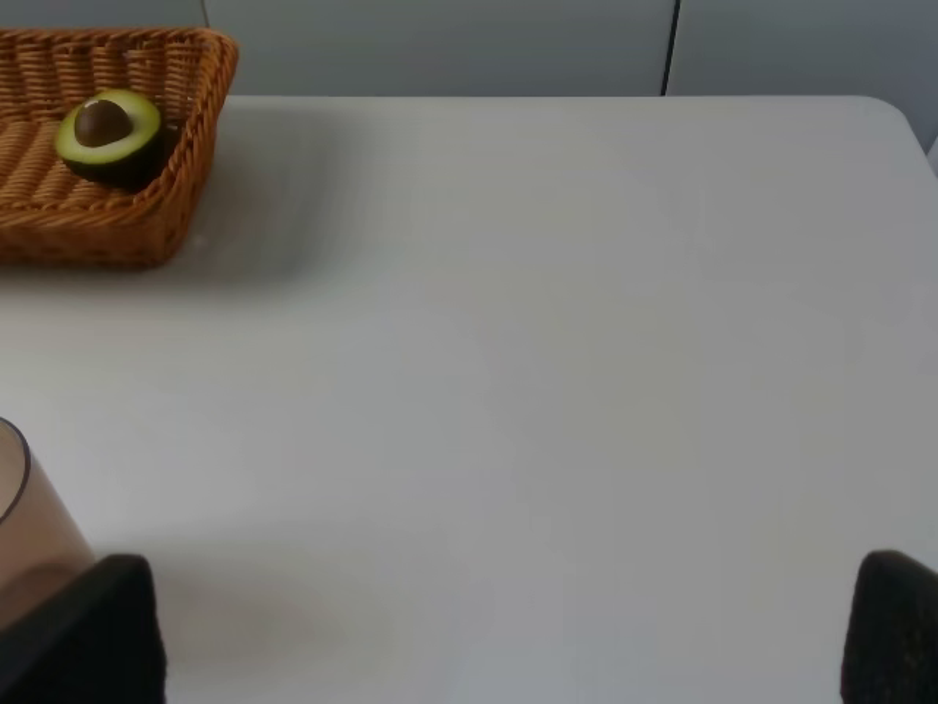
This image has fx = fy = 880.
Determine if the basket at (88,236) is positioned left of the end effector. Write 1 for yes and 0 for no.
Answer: 1
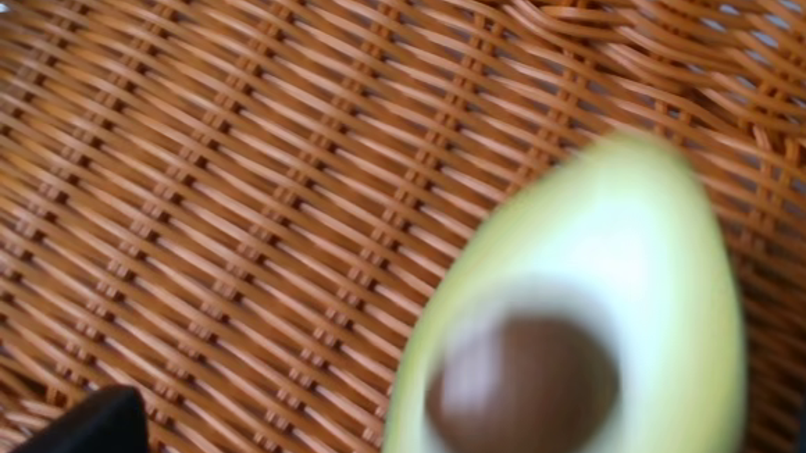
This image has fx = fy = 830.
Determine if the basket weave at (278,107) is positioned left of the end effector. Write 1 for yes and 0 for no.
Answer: 1
